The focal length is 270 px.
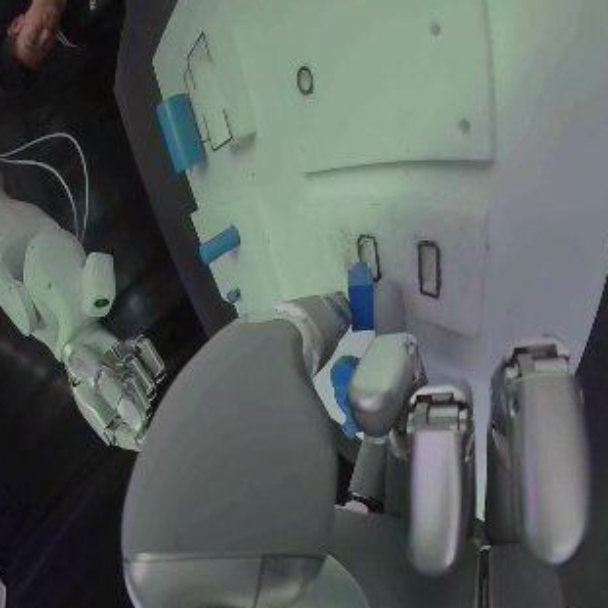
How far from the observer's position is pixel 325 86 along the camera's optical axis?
0.122m

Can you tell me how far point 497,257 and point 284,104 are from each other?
135mm

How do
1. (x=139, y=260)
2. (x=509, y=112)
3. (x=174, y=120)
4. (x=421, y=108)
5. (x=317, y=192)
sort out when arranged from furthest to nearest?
(x=139, y=260) > (x=174, y=120) > (x=317, y=192) > (x=421, y=108) > (x=509, y=112)

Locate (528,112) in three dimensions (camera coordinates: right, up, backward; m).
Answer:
(0.079, 0.062, -0.067)

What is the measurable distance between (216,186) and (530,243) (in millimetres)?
267

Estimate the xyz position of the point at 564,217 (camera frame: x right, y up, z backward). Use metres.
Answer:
(0.099, 0.032, -0.070)

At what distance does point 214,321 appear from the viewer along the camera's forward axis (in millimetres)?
541

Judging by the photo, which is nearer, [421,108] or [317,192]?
[421,108]

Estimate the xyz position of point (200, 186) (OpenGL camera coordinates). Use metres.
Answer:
(-0.121, 0.110, -0.291)

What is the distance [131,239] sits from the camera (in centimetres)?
99.2

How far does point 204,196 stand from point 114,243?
37.22 inches

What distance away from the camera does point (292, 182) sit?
17.9cm

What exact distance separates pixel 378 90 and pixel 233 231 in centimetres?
17.8

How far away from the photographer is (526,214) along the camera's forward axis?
0.269ft

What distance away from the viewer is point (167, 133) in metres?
0.221

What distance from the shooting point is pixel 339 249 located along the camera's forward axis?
0.564ft

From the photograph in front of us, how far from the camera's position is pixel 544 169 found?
7.0cm

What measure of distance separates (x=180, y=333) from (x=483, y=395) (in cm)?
128.0

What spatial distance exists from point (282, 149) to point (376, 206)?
76mm

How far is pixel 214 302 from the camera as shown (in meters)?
0.475

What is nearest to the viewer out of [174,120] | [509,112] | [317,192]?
[509,112]

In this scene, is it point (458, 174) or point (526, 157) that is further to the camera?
point (458, 174)

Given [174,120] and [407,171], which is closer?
[407,171]
